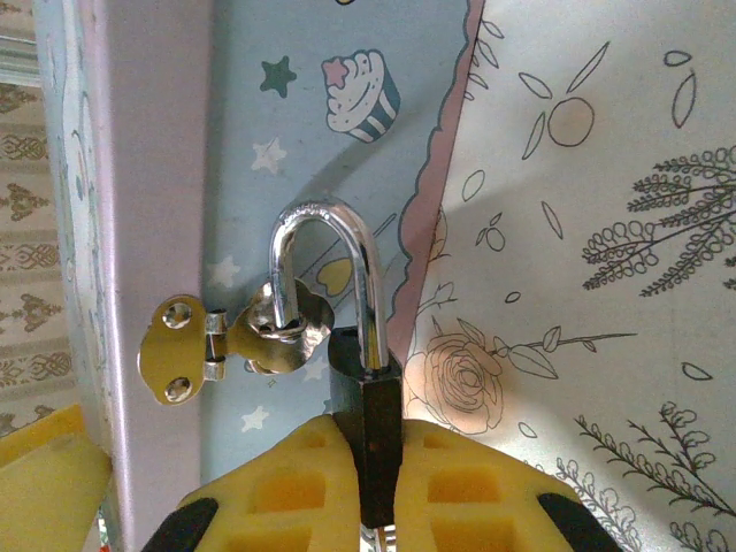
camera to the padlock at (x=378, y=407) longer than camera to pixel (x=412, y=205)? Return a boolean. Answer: false
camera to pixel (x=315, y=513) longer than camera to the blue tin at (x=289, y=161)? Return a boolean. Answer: false
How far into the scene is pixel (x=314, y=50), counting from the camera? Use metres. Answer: Roughly 0.087m from the viewpoint.
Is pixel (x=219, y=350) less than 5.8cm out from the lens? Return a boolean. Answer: false
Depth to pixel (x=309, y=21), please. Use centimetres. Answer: 8.4cm.
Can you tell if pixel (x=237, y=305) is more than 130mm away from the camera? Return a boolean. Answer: false
